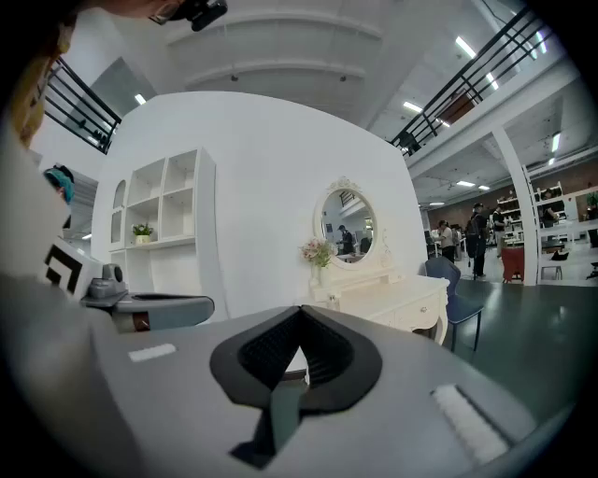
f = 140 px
how far away is the spot at pixel (431, 207) from the camera in this shot
Reply in plain English.
Looks like 343.1 cm.

Next, the distance between the spot at pixel (372, 298) and the spot at pixel (288, 161). Reply in plain English.
They're about 113.5 cm apart.

Determine whether the spot at pixel (372, 298) or the spot at pixel (338, 198) is closer to the camera. Reply in plain English.
The spot at pixel (372, 298) is closest.

Out of the spot at pixel (366, 304) and the spot at pixel (341, 123), which is closer in? Reply in plain English.
The spot at pixel (366, 304) sits closer.

Compared with the spot at pixel (288, 161), is the spot at pixel (420, 150) closer to the camera?
no

How far are the spot at pixel (341, 123) and the spot at pixel (431, 207) from each other? Reply in plain English.
My estimate is 431.3 cm.

